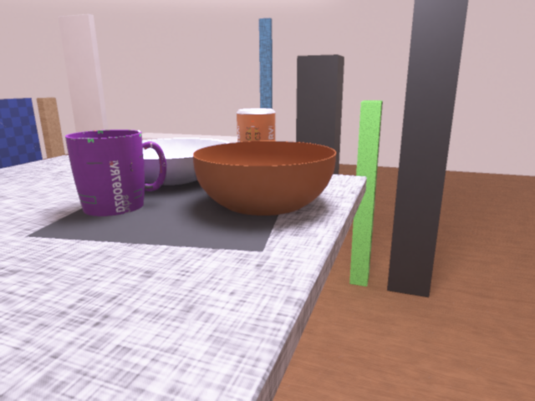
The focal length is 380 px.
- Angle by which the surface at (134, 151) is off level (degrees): 89 degrees
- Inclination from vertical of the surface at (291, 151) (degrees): 5 degrees
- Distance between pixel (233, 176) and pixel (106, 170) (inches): 6 inches
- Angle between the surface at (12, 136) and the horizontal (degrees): 90 degrees
